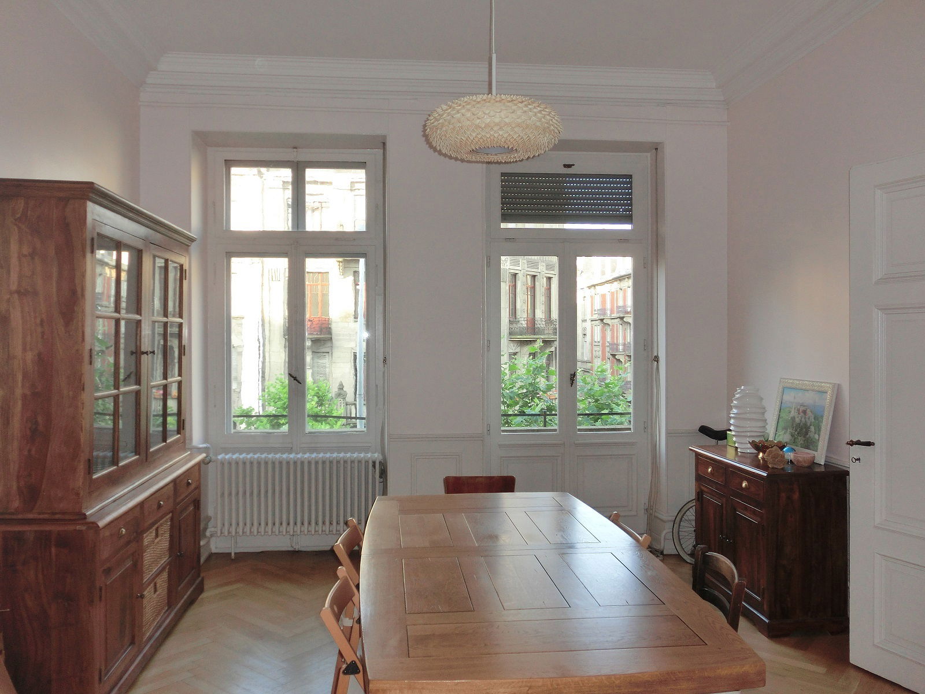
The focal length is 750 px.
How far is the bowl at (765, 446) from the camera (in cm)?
448.1
